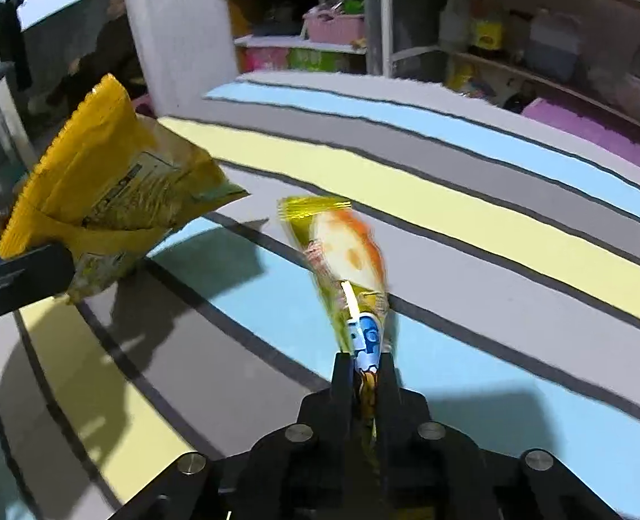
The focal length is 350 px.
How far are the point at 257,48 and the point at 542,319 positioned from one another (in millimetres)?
1411

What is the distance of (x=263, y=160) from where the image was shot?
0.253 m

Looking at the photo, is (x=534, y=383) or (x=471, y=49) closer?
(x=534, y=383)

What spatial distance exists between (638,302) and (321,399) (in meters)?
0.175

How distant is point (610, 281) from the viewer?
5.47 inches

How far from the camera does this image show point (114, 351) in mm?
153

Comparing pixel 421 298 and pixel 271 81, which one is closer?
pixel 421 298

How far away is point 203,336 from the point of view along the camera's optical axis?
0.504 ft

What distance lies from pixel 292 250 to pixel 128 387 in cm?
11.0

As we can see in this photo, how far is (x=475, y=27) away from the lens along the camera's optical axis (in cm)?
80.8

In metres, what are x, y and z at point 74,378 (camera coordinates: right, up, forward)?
(-0.135, -0.060, 0.144)

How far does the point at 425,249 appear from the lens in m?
0.172

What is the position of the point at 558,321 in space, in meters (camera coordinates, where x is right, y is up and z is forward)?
(0.110, -0.028, 0.131)

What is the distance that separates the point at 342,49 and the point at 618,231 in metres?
0.936

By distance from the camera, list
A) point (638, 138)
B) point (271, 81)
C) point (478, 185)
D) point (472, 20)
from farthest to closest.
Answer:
point (472, 20), point (638, 138), point (271, 81), point (478, 185)

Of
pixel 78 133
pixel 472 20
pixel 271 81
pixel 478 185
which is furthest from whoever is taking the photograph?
pixel 472 20

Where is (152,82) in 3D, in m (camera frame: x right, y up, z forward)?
(-0.687, 0.708, 1.139)

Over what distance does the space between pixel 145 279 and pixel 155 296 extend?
0.74 inches

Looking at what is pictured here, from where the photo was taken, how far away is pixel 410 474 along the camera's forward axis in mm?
65

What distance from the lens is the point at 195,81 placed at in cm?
121.5

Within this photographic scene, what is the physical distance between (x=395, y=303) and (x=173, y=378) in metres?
0.107

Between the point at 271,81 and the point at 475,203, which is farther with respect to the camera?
the point at 271,81

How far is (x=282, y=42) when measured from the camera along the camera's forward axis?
1049 millimetres
